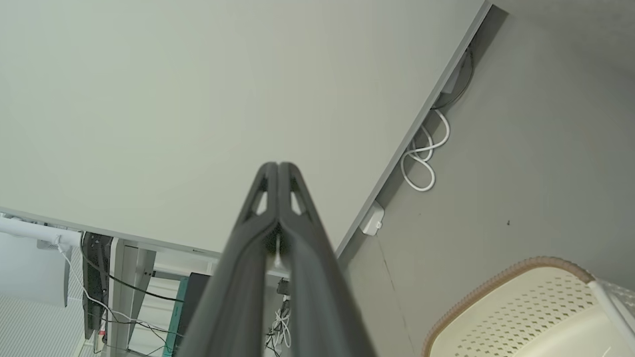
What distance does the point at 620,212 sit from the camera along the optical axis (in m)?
0.46

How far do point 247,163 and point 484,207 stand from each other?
0.53 metres

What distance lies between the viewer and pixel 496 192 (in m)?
0.65

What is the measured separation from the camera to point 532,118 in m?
0.61

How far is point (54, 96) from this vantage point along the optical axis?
2.092ft

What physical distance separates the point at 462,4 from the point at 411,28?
0.358 ft

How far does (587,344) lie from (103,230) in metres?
1.06

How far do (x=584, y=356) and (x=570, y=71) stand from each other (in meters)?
0.43

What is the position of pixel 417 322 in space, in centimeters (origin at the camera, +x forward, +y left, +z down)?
(77.2, -21.9, 32.2)

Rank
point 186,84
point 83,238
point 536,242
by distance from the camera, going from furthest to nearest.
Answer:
point 83,238 > point 186,84 > point 536,242

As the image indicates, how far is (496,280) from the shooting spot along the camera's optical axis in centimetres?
42.8

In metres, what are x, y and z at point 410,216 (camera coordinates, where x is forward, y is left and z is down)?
(0.880, -0.235, 0.098)

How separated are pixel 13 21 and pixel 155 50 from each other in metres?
0.28

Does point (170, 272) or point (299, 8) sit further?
point (170, 272)

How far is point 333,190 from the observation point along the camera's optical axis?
0.91 m

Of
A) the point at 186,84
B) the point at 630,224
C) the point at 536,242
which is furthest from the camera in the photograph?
the point at 186,84

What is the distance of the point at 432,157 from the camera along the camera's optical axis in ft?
2.77

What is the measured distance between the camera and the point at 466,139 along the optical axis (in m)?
0.75

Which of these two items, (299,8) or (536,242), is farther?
(299,8)

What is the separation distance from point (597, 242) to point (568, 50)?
320mm

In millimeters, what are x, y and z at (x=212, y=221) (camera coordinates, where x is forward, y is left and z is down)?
(917, 304, 124)

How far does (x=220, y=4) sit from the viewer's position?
1.931 feet

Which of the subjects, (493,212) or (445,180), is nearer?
(493,212)
